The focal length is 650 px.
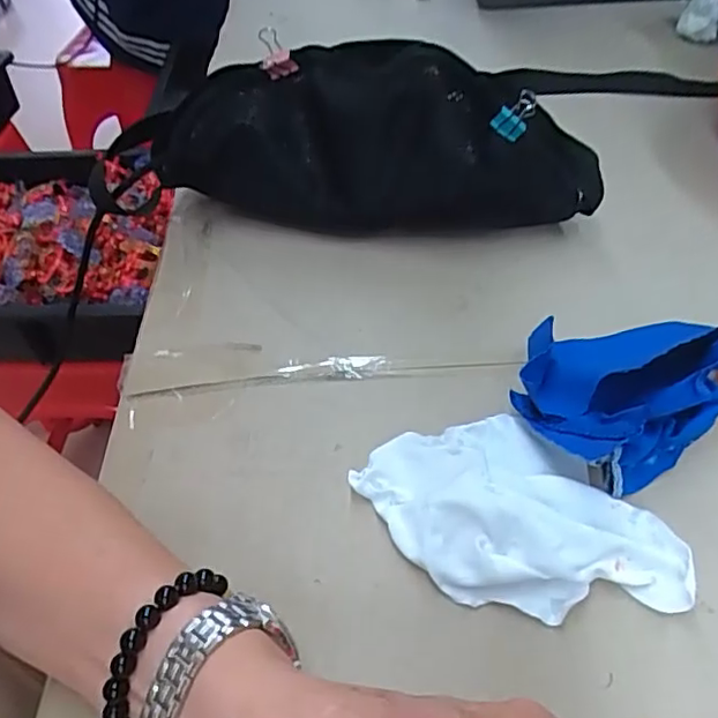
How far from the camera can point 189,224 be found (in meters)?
0.46

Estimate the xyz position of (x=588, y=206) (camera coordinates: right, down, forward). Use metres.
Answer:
(0.146, -0.097, 0.415)

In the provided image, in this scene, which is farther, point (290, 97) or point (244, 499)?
point (290, 97)

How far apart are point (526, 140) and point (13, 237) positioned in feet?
1.89

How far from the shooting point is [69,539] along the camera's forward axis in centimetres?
24.4

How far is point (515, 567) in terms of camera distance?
26.1 centimetres

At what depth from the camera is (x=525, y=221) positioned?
1.396 ft

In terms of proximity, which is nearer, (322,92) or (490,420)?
(490,420)

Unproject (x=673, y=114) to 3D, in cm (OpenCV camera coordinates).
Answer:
(25.3, -19.7, 52.6)

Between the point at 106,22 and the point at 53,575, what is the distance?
106.5 centimetres

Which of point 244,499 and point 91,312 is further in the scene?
point 91,312

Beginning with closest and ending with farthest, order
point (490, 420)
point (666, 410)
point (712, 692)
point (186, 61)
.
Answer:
point (712, 692)
point (666, 410)
point (490, 420)
point (186, 61)

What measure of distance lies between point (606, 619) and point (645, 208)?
0.940 ft

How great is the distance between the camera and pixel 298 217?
447 millimetres

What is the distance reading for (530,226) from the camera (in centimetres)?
42.8

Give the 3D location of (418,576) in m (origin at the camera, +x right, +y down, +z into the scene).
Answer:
(0.025, 0.092, 0.276)

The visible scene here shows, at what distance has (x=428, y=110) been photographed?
39.8 cm

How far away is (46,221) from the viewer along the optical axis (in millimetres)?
715

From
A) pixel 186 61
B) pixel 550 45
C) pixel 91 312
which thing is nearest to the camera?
pixel 91 312

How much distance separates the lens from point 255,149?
40.9 centimetres

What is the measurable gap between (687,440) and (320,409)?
176 mm

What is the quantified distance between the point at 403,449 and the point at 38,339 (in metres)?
0.52

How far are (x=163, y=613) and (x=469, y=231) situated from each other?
303 mm
